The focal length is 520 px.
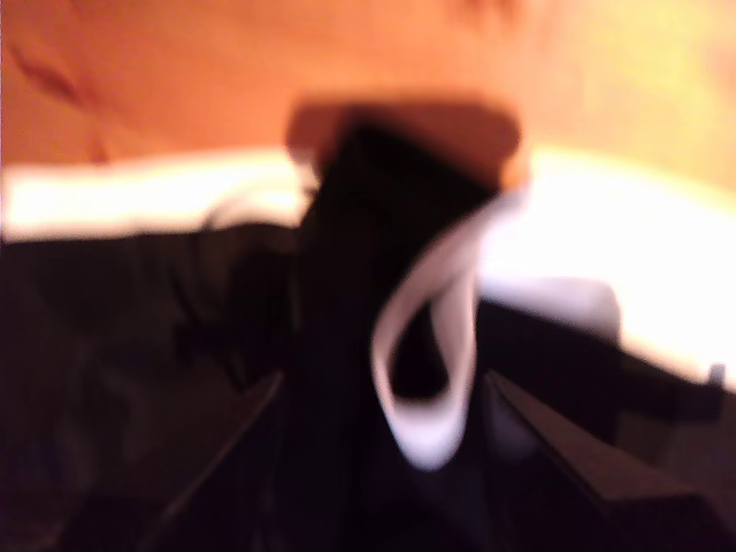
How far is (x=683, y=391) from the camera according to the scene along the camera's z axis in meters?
0.204

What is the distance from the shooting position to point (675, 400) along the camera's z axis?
0.669 feet

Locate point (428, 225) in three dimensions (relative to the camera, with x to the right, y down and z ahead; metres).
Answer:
(0.022, -0.020, 0.211)

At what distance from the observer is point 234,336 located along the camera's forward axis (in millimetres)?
230

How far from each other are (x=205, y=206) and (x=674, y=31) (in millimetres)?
211

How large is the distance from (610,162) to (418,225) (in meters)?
0.080

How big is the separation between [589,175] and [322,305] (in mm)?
120

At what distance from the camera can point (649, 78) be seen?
206 millimetres

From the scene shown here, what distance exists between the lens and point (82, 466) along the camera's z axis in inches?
9.57

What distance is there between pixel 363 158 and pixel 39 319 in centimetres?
16.9

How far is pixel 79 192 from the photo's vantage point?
26.0cm

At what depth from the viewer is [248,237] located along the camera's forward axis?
0.755 feet

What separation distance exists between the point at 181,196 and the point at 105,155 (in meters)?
0.047

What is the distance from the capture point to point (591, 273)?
21.1 cm

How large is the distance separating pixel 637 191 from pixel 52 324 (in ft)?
0.863

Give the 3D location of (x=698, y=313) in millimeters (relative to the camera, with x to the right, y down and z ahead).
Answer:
(125, 14, 203)

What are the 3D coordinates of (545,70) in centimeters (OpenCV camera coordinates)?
(7.0, -8.4, 21.4)

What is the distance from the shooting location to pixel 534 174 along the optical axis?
216mm
